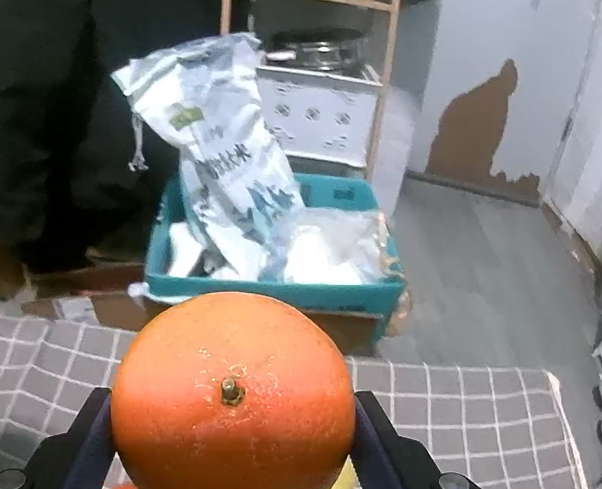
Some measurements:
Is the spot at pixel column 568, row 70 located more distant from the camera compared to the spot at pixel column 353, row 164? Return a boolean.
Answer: true
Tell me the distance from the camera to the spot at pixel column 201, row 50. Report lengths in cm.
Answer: approx. 54.0 cm
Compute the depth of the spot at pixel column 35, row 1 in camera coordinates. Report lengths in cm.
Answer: approx. 43.2 cm
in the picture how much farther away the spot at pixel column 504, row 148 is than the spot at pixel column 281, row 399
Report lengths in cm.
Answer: approx. 152.4 cm
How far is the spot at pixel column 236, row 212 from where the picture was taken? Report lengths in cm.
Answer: approx. 60.6 cm
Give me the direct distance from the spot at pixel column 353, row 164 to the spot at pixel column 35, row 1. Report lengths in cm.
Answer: approx. 60.2 cm
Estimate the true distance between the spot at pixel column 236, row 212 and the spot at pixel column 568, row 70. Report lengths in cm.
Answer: approx. 156.7 cm
